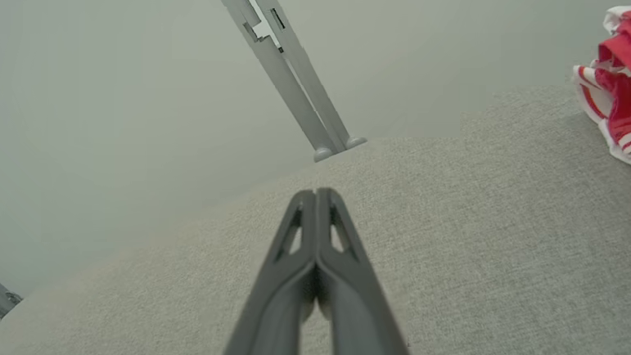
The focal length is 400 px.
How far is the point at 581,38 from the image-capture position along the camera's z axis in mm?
619

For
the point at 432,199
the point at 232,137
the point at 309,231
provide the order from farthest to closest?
the point at 232,137 > the point at 432,199 > the point at 309,231

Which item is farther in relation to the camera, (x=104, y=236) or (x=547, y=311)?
(x=104, y=236)

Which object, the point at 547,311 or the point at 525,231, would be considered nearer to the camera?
the point at 547,311

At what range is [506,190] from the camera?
0.874 feet

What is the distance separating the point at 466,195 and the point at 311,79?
46.2cm

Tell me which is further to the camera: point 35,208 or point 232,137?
point 35,208

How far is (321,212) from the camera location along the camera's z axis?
0.095m

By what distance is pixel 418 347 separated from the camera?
21.1cm

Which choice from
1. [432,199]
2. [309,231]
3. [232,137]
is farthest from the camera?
[232,137]

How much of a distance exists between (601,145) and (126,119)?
2.473 feet

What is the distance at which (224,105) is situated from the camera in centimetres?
73.7

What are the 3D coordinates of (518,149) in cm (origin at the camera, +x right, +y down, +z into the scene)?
(14.6, -2.0, 29.4)

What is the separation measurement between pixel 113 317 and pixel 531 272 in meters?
0.363

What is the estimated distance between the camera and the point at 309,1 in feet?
2.036

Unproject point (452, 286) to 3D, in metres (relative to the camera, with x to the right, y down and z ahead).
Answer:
(0.076, 0.061, 0.229)

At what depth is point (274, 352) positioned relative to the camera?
2.49 inches

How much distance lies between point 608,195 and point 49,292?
0.648 meters

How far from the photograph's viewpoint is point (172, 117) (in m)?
0.758

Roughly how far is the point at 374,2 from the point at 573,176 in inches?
18.00

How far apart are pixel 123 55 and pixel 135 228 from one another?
1.354 feet

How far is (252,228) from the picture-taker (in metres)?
0.392

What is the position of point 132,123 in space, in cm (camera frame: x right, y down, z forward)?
(-35.7, -10.6, 77.1)
